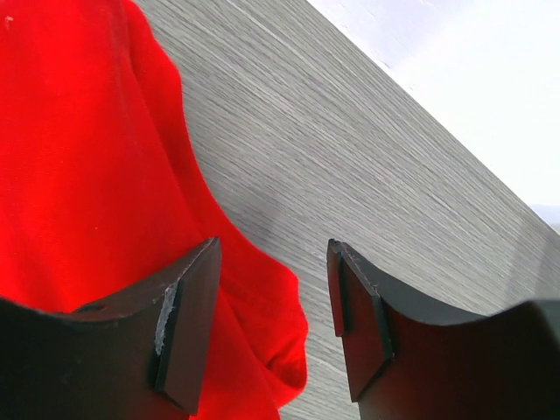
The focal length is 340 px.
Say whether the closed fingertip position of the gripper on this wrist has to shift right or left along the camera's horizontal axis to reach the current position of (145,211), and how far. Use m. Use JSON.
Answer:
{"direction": "left", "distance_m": 0.051}

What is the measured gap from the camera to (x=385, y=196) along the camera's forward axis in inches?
9.23

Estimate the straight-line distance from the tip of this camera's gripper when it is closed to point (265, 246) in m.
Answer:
0.04

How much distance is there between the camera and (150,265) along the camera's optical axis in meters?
0.13

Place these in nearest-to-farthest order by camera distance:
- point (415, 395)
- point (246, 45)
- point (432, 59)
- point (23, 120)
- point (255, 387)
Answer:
point (415, 395) < point (23, 120) < point (255, 387) < point (246, 45) < point (432, 59)

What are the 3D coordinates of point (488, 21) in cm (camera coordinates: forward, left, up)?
(18.6, -11.4, 10.3)

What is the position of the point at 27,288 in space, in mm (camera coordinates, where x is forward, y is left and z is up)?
(120, 90, -28)

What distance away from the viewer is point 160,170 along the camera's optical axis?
14.2 cm

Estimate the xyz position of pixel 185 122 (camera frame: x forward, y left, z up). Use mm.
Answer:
(164, 46, 42)

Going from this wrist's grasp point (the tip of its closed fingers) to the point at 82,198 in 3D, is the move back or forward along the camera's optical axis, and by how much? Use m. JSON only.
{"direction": "back", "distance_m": 0.022}

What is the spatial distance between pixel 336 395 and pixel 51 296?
0.16 meters

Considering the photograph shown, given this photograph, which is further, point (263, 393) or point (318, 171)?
point (318, 171)

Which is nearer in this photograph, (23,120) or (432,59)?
(23,120)

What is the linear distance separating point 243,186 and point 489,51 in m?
0.17

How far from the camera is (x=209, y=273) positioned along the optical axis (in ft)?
0.43

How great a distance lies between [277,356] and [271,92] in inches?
5.83

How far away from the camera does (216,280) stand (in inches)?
5.66

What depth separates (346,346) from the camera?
0.12 m

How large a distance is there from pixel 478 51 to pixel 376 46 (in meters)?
0.06

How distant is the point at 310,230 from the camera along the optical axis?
20.6 cm

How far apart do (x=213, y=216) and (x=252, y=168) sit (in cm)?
4.1

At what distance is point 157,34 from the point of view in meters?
0.18

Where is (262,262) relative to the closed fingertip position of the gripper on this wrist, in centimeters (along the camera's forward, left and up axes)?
(2.5, 0.7, -0.9)

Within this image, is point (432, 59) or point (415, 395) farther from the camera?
point (432, 59)

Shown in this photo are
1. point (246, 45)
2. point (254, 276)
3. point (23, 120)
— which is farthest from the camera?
point (246, 45)

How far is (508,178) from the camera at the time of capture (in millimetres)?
289

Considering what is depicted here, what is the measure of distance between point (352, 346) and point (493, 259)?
22.5 centimetres
